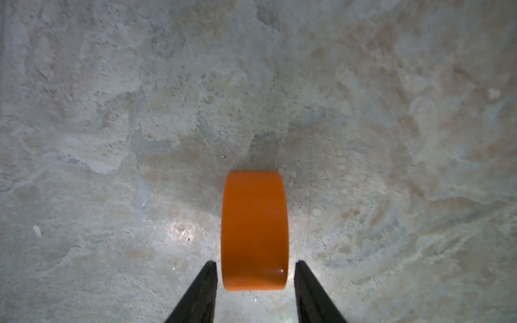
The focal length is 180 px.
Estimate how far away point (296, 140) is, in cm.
11.1
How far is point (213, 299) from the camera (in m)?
0.090
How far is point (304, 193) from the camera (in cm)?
11.8
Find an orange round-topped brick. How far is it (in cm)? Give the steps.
Position in the image: (254, 225)
Endpoints: (221, 231), (288, 231)
Span in the image = 288 - 221 = 67 px
True span ~ 3.2 cm
Distance = focal length * true span / span in the image = 180 * 3.2 / 67 = 8.6 cm
